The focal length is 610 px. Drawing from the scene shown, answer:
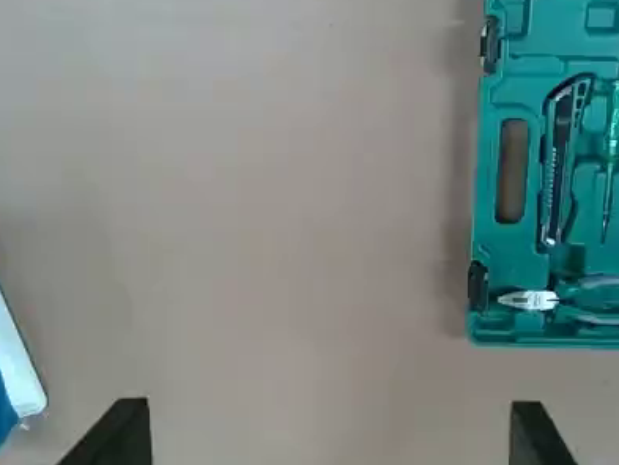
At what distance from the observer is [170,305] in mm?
660

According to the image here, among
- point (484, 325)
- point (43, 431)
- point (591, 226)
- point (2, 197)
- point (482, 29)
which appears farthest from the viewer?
point (43, 431)

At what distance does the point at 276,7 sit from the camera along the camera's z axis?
0.57 m

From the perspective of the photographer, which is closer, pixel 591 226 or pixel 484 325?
pixel 591 226

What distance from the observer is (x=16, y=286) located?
0.67 m

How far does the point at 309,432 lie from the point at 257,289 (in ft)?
0.57

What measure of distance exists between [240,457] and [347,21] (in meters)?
0.48

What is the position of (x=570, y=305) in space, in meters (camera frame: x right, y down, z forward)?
(0.262, 0.073, 0.593)

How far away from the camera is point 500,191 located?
0.57 metres

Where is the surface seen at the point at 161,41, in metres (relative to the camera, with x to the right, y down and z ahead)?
(-0.139, -0.181, 0.588)

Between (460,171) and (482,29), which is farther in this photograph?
(460,171)

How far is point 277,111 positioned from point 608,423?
484 millimetres

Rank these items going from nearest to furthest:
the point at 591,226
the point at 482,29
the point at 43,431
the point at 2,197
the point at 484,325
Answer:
the point at 482,29
the point at 591,226
the point at 484,325
the point at 2,197
the point at 43,431

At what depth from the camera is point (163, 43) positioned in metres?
0.59

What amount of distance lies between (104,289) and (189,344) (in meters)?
0.11

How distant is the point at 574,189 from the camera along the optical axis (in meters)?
0.56

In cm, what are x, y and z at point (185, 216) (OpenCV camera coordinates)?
(-12.4, -1.6, 63.2)

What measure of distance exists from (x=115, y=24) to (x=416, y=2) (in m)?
0.28

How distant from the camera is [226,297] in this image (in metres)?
0.65

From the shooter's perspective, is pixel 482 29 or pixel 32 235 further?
pixel 32 235

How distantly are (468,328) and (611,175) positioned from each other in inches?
7.97

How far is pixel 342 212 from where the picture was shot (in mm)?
613

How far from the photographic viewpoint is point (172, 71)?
59.4cm
